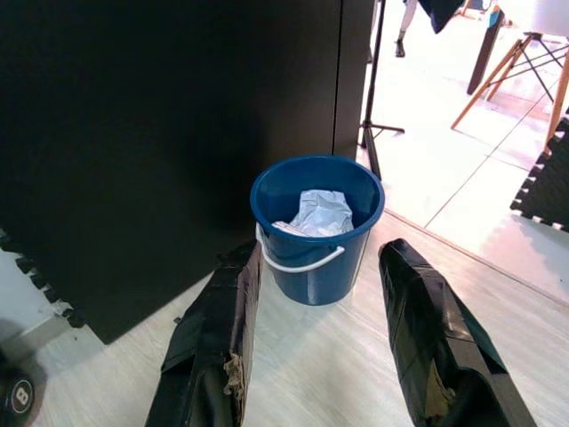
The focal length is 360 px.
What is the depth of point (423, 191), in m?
1.19
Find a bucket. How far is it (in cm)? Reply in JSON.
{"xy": [315, 269], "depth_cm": 74.7}
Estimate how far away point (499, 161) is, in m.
1.29
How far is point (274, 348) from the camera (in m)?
0.81
